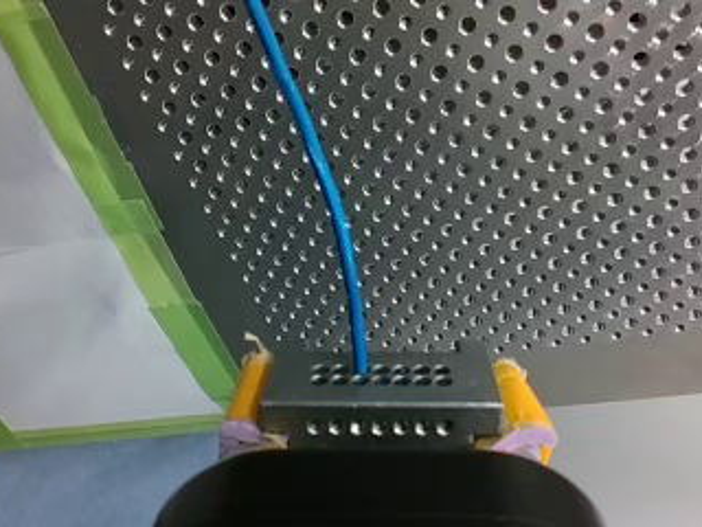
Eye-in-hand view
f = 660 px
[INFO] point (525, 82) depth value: 0.355 m.
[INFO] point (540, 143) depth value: 0.372 m.
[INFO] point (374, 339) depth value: 0.490 m.
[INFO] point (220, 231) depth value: 0.452 m.
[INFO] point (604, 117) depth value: 0.356 m.
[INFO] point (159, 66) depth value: 0.384 m.
